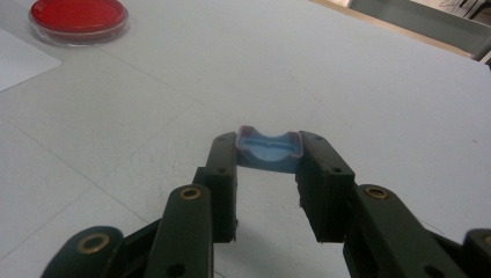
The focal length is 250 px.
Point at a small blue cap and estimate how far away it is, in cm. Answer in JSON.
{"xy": [269, 152], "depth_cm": 8.4}
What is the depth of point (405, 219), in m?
0.06
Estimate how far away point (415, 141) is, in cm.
20.7
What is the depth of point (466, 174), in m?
0.19
